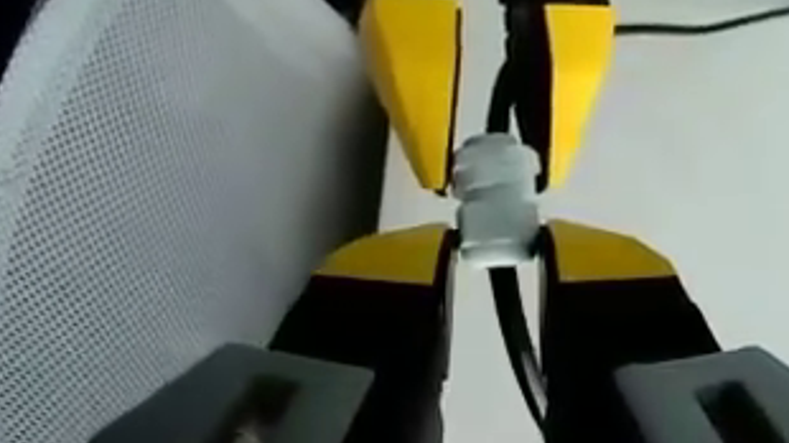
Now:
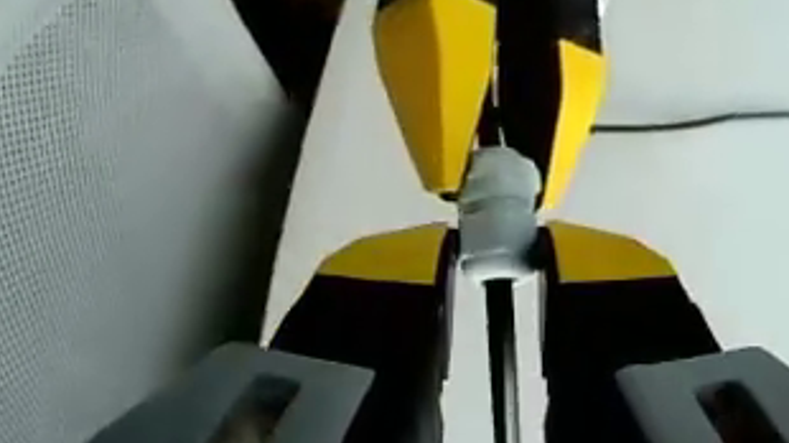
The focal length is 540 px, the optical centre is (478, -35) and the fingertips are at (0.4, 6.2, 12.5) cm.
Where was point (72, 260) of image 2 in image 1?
[172, 254]
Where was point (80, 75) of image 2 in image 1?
[147, 73]
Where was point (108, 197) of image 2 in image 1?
[198, 181]
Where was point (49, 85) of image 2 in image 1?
[117, 91]
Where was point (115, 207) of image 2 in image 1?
[208, 190]
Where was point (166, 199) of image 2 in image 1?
[260, 175]
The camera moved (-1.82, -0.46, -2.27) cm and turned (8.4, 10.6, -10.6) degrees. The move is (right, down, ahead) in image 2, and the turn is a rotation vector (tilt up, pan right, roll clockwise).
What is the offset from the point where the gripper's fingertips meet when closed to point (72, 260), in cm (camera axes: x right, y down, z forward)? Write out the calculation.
Match in image 1: (172, 254)
Lens distortion: too large to triangulate
Estimated depth ≈ 17.6 cm
Right of the camera ≈ -19.7 cm
Down from the camera ≈ 14.3 cm
Offset = (right, down, depth) - fingertips = (-19.7, 14.3, 17.6) - (0.4, 6.2, 12.5) = (-20.1, 8.1, 5.1) cm
Between the fingers? no
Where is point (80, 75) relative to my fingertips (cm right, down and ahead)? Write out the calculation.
Match in image 1: (147, 73)
Lens distortion: too large to triangulate
Estimated depth ≈ 21.2 cm
Right of the camera ≈ -19.9 cm
Down from the camera ≈ 5.5 cm
Offset = (right, down, depth) - fingertips = (-19.9, 5.5, 21.2) - (0.4, 6.2, 12.5) = (-20.3, -0.7, 8.7) cm
Between the fingers? no
